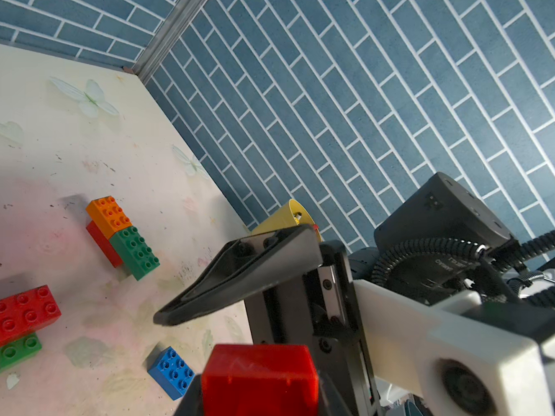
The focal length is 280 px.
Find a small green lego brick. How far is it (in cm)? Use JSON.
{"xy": [128, 242], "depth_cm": 36.0}
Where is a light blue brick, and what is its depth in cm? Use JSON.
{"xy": [507, 124], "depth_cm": 54.1}
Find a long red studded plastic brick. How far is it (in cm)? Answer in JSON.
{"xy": [3, 321], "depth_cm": 23.3}
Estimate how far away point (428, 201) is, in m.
0.177
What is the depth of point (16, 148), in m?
0.355
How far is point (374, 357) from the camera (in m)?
0.144
